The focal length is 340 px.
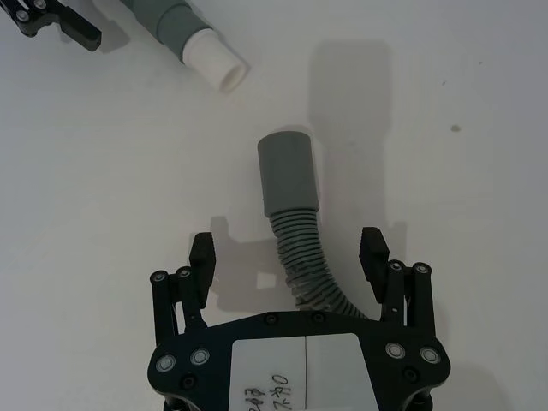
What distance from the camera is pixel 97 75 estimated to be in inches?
8.64

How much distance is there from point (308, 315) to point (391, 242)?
94mm

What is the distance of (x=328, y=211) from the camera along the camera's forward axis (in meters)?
0.197

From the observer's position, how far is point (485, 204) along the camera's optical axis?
0.192m

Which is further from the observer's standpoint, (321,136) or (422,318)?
(321,136)

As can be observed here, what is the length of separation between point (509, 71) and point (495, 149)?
0.052 m

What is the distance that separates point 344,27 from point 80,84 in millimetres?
177

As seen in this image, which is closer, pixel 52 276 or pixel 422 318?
pixel 422 318

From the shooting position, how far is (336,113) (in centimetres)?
20.7

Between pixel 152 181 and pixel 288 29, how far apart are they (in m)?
0.131

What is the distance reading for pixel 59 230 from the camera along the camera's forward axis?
203 millimetres

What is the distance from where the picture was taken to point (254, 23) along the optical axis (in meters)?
0.219

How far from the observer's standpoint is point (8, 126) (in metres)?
0.217

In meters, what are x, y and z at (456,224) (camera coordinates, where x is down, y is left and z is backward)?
(0.011, -0.104, -0.191)

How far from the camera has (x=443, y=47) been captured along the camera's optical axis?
0.211m

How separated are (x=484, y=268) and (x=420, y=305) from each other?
0.077 m

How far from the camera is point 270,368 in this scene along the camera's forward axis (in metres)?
0.098

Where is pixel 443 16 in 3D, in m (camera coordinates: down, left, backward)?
(-0.121, -0.108, -0.214)

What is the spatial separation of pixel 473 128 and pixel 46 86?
10.76 inches

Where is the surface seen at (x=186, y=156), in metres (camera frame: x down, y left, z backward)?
(-0.030, 0.055, -0.207)
